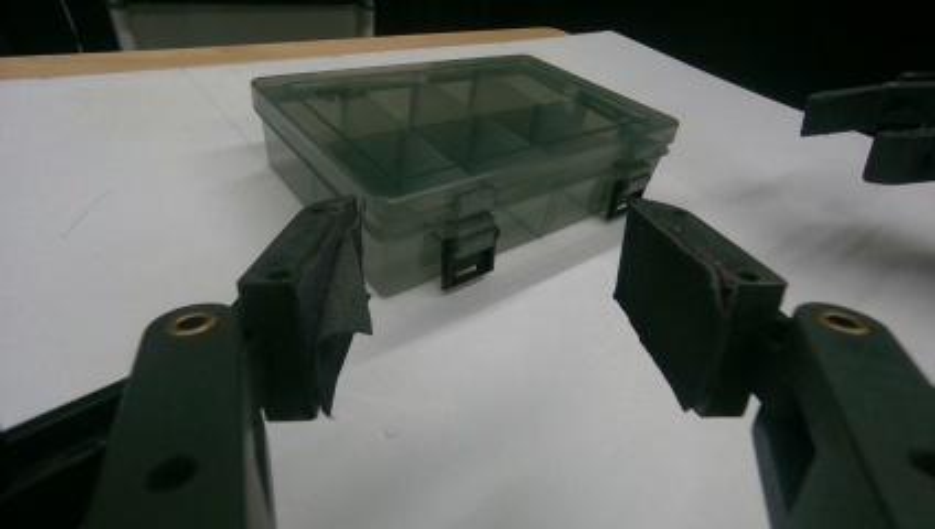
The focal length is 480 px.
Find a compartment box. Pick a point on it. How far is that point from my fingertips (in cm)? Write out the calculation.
Where the fingertips would meet: at (489, 244), depth ≈ 10.8 cm
Compartment box: at (486, 184), depth ≈ 19.7 cm
Ahead = object depth − fingertip depth = 19.7 − 10.8 = 8.9 cm
Right of the fingertips ≈ 0.3 cm
Down from the fingertips ≈ -2.9 cm
Total distance = √(ahead² + right² + down²) = √(8.9² + 0.3² + (-2.9)²) = 9.4 cm
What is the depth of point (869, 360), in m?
0.063
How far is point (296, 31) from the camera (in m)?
1.519
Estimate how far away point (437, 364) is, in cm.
18.1
